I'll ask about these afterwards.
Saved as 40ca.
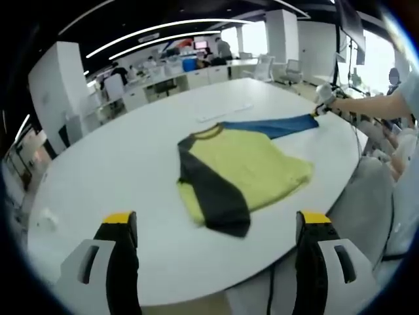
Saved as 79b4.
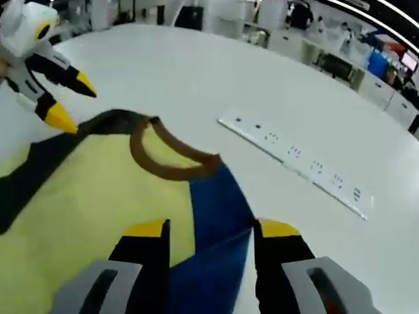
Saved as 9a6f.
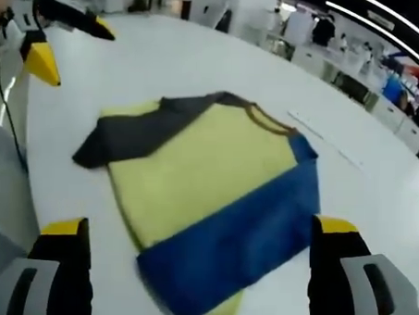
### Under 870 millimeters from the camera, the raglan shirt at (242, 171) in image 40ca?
Yes

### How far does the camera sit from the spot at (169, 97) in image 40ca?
It's 996 millimeters away.

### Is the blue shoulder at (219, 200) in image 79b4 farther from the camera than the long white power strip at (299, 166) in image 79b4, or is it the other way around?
It would be the long white power strip.

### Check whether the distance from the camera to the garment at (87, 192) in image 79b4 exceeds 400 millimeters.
No

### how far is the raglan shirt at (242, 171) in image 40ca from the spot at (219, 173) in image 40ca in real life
Around 63 millimeters, point to point.

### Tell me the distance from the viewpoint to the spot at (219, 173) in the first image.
Around 379 millimeters.

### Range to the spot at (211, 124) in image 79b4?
281 millimeters from the camera.

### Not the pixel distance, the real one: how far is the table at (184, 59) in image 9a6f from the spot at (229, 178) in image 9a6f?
It's about 507 millimeters.

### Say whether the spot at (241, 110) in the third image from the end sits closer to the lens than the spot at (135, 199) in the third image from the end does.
No

